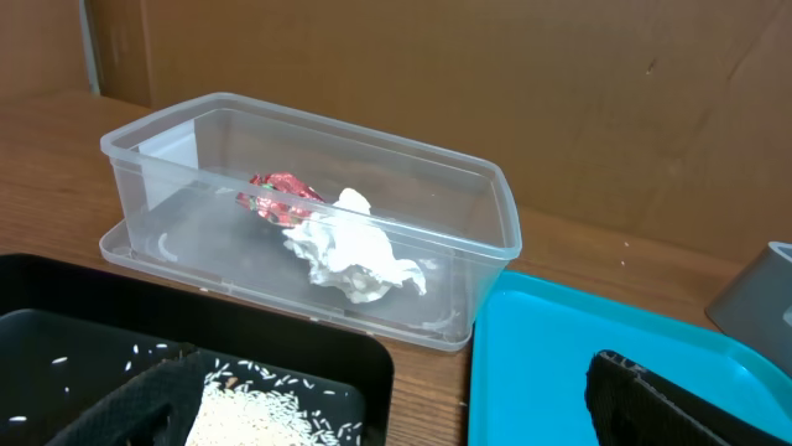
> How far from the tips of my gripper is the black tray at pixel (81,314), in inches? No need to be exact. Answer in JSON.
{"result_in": 11}
